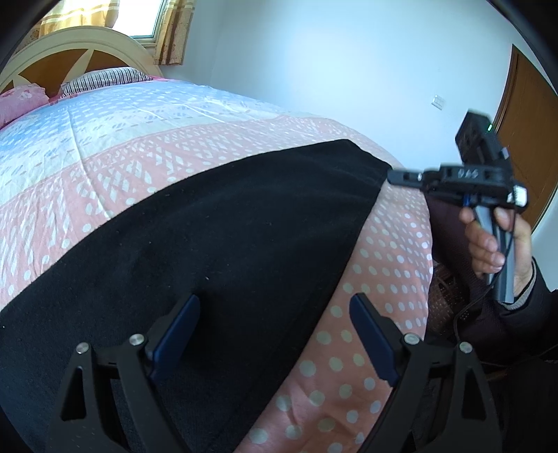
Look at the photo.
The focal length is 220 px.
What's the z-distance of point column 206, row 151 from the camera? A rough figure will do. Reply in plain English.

Point column 206, row 151 sits about 26 cm away.

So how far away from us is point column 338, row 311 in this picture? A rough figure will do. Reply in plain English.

Close to 14 cm.

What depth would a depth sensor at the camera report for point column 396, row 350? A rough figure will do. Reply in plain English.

Roughly 6 cm.

